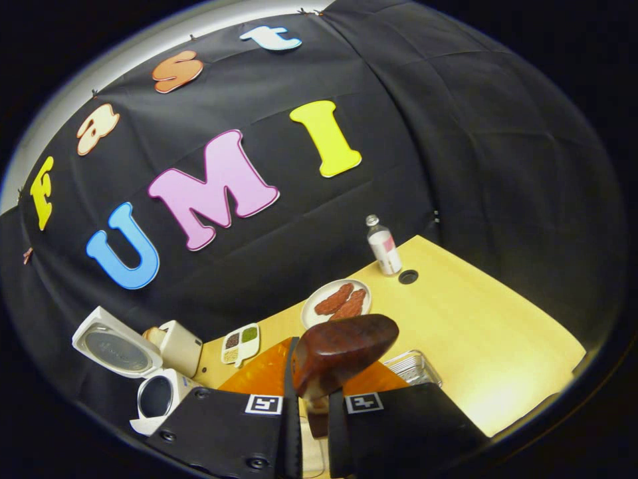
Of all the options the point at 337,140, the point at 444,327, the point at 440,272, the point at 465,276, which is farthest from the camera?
the point at 337,140

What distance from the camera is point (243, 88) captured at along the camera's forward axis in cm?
52.8

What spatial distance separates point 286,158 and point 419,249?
53.5 centimetres

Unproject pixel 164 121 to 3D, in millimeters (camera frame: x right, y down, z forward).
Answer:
(-530, -475, 476)

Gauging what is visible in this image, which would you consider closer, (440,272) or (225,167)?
(440,272)

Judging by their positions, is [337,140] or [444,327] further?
[337,140]

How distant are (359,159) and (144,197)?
77.6 centimetres

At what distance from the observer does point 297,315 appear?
626 millimetres

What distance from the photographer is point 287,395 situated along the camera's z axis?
0.07m

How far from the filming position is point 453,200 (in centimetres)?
74.3

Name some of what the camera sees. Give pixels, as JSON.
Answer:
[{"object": "cooker", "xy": [157, 392]}, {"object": "holder", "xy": [413, 366]}]

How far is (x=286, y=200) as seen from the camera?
67.7cm

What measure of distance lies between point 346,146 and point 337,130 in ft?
0.25

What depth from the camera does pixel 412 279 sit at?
52.7 centimetres

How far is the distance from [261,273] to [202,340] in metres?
0.47

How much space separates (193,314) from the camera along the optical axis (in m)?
0.68

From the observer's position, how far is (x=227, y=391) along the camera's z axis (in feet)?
0.20

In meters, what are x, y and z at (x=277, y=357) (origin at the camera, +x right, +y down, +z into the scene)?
(-0.024, 0.078, 0.105)
